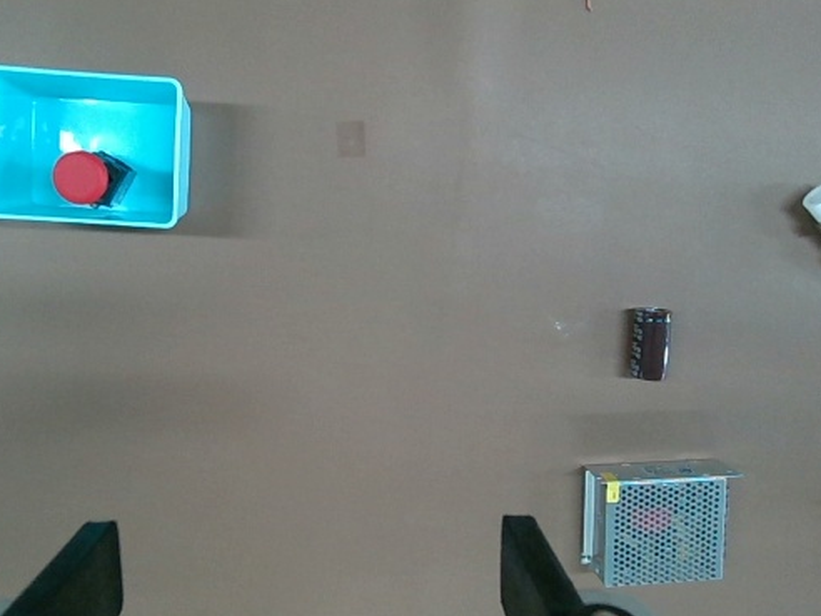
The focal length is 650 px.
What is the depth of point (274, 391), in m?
0.568
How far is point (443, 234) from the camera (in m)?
0.562
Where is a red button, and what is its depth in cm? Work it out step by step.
Location: (80, 174)
Endpoints: (54, 177), (109, 177)
Size in pixels = 109 - 54 = 55 px
Physical size ≈ 3.8 cm
Distance = focal length × physical size / size in pixels = 650 × 3.8 / 55 = 44.9 cm
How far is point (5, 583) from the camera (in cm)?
57.4
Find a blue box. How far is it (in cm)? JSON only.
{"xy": [37, 114], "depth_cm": 52.8}
